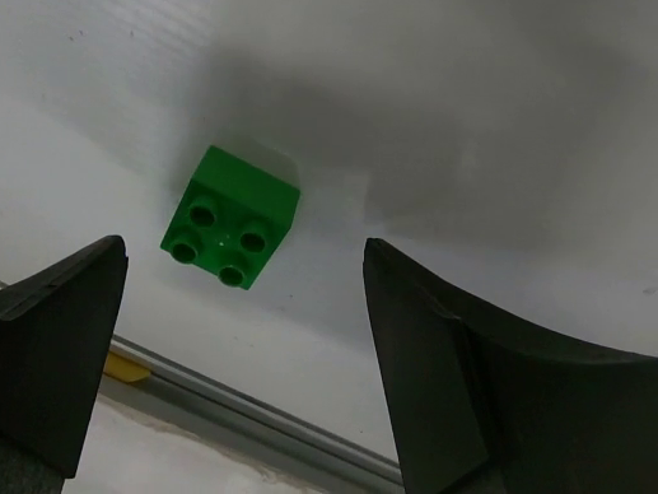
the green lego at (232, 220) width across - 3.1 cm
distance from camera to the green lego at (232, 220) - 14.3 cm
